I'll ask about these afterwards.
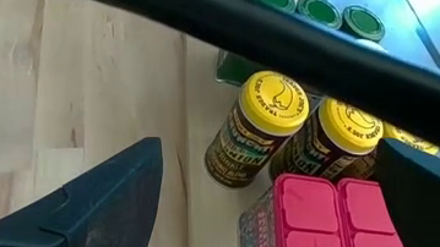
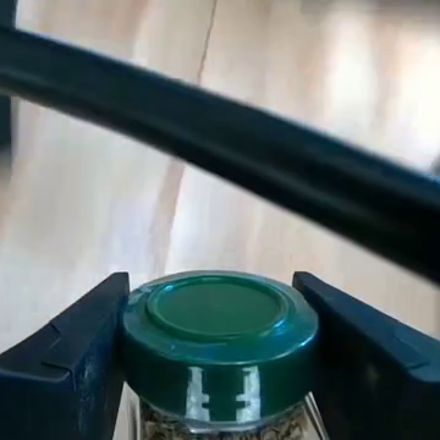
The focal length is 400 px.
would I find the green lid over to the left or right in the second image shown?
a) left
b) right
a
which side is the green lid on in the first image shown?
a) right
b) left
a
